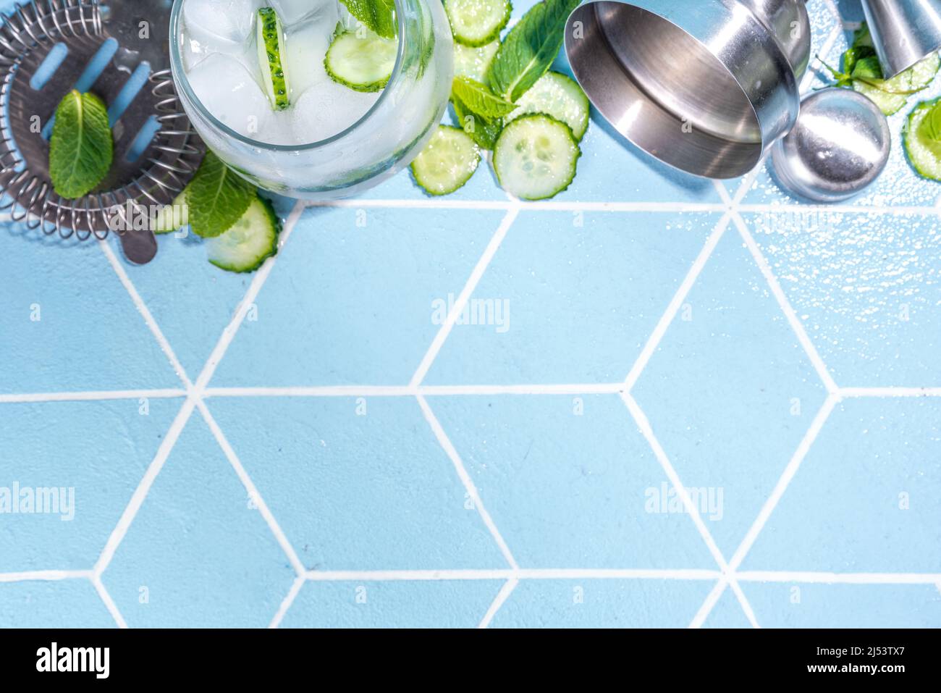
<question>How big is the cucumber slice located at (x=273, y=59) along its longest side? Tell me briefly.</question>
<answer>Roughly 3.6 centimeters at its longest.</answer>
